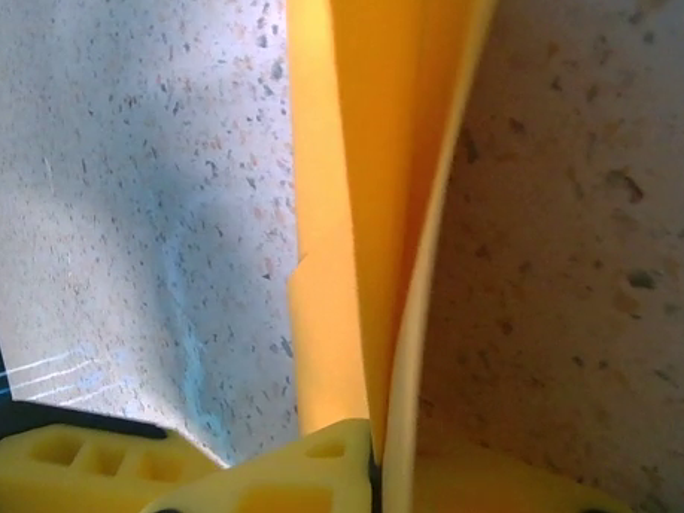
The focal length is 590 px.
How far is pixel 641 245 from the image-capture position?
0.204ft

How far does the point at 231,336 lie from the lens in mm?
152

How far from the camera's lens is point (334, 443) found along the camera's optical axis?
82mm

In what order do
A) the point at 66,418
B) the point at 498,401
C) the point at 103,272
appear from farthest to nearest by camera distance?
the point at 103,272 → the point at 66,418 → the point at 498,401

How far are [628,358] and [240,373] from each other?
4.14 inches

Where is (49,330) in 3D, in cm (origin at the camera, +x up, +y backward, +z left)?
(-4.3, -34.9, 17.0)

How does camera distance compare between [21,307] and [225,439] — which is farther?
[21,307]

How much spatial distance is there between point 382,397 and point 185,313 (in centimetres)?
11.0

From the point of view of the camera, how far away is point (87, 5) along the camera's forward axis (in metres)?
0.183

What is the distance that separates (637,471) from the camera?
0.227ft

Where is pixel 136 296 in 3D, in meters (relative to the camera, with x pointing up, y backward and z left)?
(-0.014, -0.206, 0.071)

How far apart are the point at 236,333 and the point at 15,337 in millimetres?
396

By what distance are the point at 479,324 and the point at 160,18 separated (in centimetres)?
11.2

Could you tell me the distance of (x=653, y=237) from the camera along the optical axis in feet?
0.200

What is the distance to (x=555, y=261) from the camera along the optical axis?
7.1 centimetres

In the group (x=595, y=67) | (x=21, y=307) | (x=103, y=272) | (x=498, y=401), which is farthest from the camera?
(x=21, y=307)

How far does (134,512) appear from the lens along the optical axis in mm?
124

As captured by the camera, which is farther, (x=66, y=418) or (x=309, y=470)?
(x=66, y=418)

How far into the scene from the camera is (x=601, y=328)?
0.068 meters

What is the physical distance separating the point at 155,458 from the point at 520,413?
0.300ft

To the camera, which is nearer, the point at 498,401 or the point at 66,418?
the point at 498,401

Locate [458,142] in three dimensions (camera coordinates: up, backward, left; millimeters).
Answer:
(16, -79, -16)

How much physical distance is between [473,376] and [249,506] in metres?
0.037
